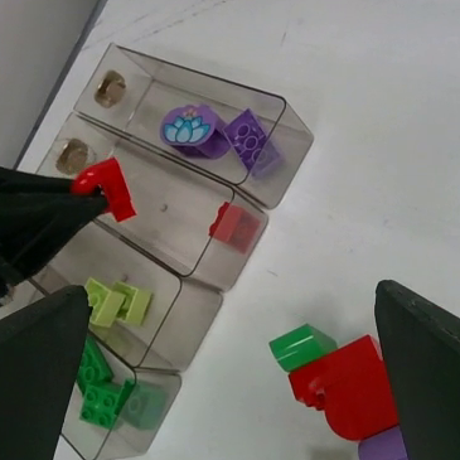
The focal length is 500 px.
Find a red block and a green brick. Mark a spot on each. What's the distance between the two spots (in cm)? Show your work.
Red block: at (344, 383), depth ~ 31.6 cm
Green brick: at (305, 344), depth ~ 33.0 cm
Gap across the image ~ 3.2 cm
Depth gap = 33.0 - 31.6 = 1.4 cm
Total distance = sqrt(gap across the image**2 + depth gap**2) = sqrt(3.2**2 + 1.4**2) = 3.5 cm
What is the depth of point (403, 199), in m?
0.372
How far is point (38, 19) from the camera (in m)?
0.685
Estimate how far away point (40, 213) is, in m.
0.322
